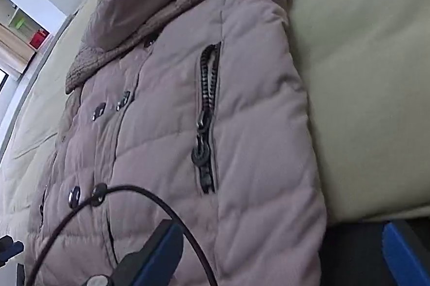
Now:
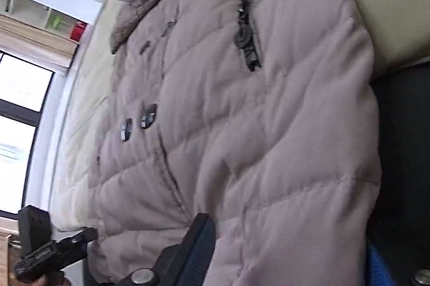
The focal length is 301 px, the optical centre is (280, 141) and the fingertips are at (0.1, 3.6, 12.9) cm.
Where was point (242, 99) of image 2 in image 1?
[194, 219]
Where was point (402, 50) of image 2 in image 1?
[354, 213]
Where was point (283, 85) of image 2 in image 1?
[236, 227]
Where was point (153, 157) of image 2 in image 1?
[99, 238]
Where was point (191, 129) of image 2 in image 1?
[140, 229]
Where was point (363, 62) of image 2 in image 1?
[315, 237]
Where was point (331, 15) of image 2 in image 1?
[293, 176]
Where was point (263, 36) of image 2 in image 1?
[221, 162]
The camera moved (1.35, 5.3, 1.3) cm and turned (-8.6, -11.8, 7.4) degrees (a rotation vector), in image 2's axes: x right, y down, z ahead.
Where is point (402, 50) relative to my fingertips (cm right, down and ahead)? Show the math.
Match in image 1: (354, 213)
Lens distortion: too large to triangulate
Depth ≈ 13.2 cm
Right of the camera ≈ 5.9 cm
Down from the camera ≈ -4.4 cm
From the fingertips = (right, down, depth) - fingertips = (5.9, -4.4, 13.2) - (0.1, 3.6, 12.9) = (5.8, -8.0, 0.3) cm
Between the fingers? no
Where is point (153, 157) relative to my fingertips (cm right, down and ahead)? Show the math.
Match in image 1: (99, 238)
Lens distortion: too large to triangulate
Depth ≈ 24.0 cm
Right of the camera ≈ -10.8 cm
Down from the camera ≈ 1.4 cm
From the fingertips = (right, down, depth) - fingertips = (-10.8, 1.4, 24.0) - (0.1, 3.6, 12.9) = (-10.9, -2.2, 11.1) cm
Between the fingers? no
